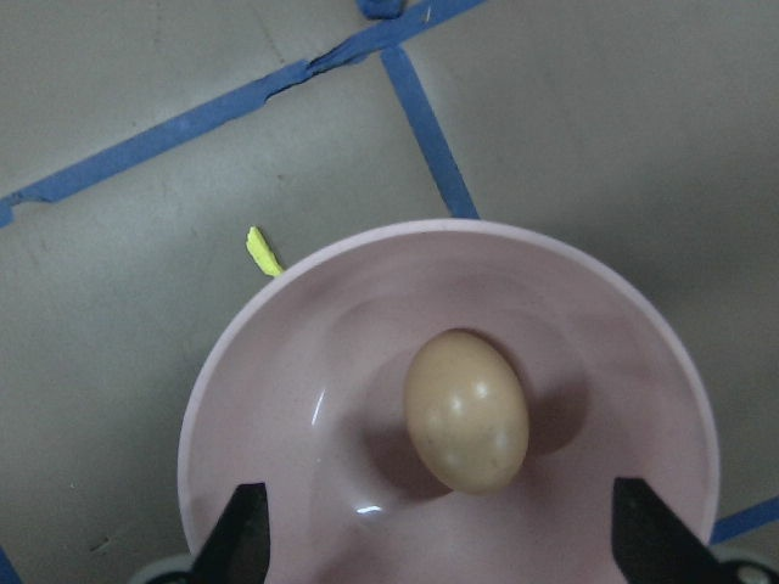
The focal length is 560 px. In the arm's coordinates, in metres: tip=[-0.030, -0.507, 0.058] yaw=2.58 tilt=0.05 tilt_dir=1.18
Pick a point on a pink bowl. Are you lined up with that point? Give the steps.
Pink bowl: pixel (296, 408)
Where the gripper would land: (428, 450)
Gap right in the picture ≈ -0.047 m
Gap up in the picture ≈ 0.009 m
Picture right, in the arm's axes = (cos(yaw), sin(yaw)) = (cos(2.58), sin(2.58)) = (-0.846, 0.533)
Picture up, in the arm's axes = (-sin(yaw), cos(yaw)) = (-0.533, -0.846)
Move = gap right × picture right + gap up × picture up = -0.047 × (-0.846, 0.533) + 0.009 × (-0.533, -0.846) = (0.035, -0.033) m
Target = tip + move = (-0.030, -0.507) + (0.035, -0.033) = (0.005, -0.540) m
Length of the move = √(0.035² + (-0.033)²) = 0.048 m
Lined up (within 0.02 m)? 0.048 ≥ 0.02, so no
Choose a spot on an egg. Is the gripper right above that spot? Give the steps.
Egg: pixel (464, 398)
Where the gripper would land: (428, 450)
Gap right in the picture ≈ 0.012 m
Gap up in the picture ≈ 0.019 m
Picture right, in the arm's axes = (cos(yaw), sin(yaw)) = (cos(2.58), sin(2.58)) = (-0.846, 0.533)
Picture up, in the arm's axes = (-sin(yaw), cos(yaw)) = (-0.533, -0.846)
Move = gap right × picture right + gap up × picture up = 0.012 × (-0.846, 0.533) + 0.019 × (-0.533, -0.846) = (-0.020, -0.010) m
Target = tip + move = (-0.030, -0.507) + (-0.020, -0.010) = (-0.050, -0.517) m
Length of the move = √((-0.020)² + (-0.010)²) = 0.022 m
Lined up (within 0.02 m)? 0.022 ≥ 0.02, so no
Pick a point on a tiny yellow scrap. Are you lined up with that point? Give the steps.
Tiny yellow scrap: pixel (258, 248)
Where the gripper would land: (428, 450)
Gap right in the picture ≈ -0.062 m
Gap up in the picture ≈ 0.066 m
Picture right, in the arm's axes = (cos(yaw), sin(yaw)) = (cos(2.58), sin(2.58)) = (-0.846, 0.533)
Picture up, in the arm's axes = (-sin(yaw), cos(yaw)) = (-0.533, -0.846)
Move = gap right × picture right + gap up × picture up = -0.062 × (-0.846, 0.533) + 0.066 × (-0.533, -0.846) = (0.017, -0.089) m
Target = tip + move = (-0.030, -0.507) + (0.017, -0.089) = (-0.013, -0.596) m
Length of the move = √(0.017² + (-0.089)²) = 0.091 m
Lined up (within 0.02 m)? 0.091 ≥ 0.02, so no
